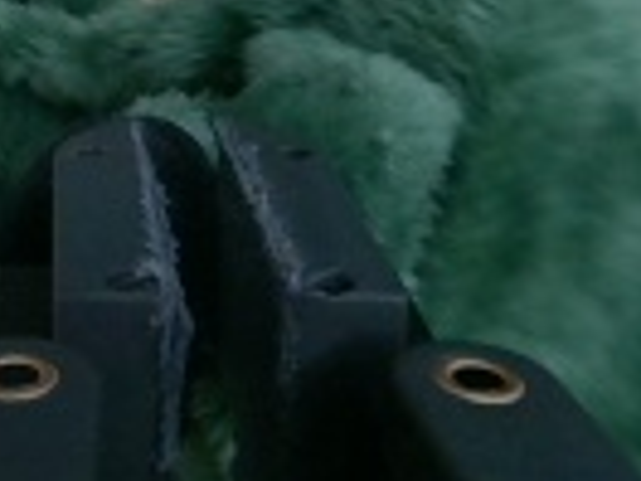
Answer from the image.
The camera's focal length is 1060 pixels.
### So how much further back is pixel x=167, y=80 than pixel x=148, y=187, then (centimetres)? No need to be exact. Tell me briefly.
With pixel x=148, y=187 set to zero depth, pixel x=167, y=80 sits at 7cm.

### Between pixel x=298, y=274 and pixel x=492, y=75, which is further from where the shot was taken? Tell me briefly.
From the camera's viewpoint, the farther of pixel x=492, y=75 and pixel x=298, y=274 is pixel x=492, y=75.

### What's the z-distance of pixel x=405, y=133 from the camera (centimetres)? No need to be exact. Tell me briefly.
Measured from the camera, pixel x=405, y=133 is 14cm away.

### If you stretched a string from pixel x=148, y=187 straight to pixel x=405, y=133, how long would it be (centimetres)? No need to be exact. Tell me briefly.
The real-world distance between pixel x=148, y=187 and pixel x=405, y=133 is approximately 5cm.

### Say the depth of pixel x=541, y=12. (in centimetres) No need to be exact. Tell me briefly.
Pixel x=541, y=12 appears at a camera distance of 16cm.

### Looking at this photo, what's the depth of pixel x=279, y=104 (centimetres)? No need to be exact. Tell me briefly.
Measured from the camera, pixel x=279, y=104 is 14cm away.

